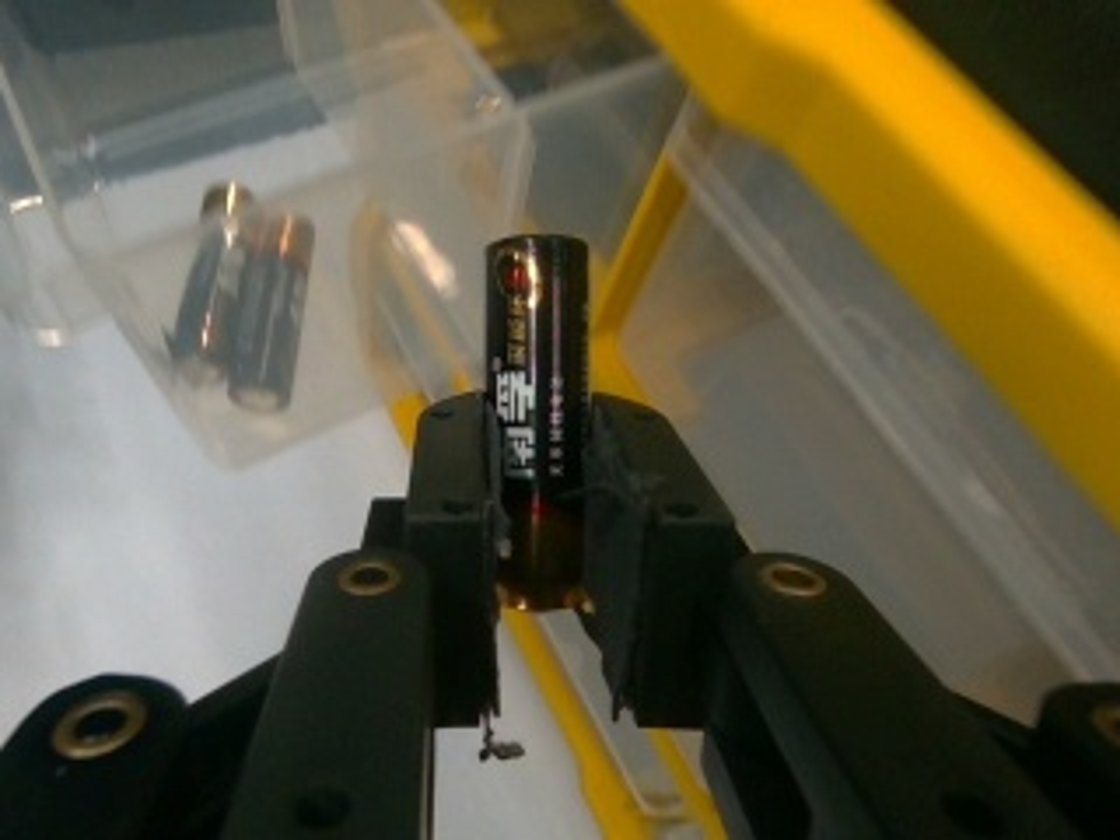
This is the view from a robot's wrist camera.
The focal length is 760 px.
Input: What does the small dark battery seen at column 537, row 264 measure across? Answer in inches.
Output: I'd estimate 0.4 inches.
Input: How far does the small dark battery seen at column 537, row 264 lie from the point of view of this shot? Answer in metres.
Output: 0.089 metres, roughly.
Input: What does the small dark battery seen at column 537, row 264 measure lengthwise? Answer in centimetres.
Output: Around 4.4 centimetres, longest side.
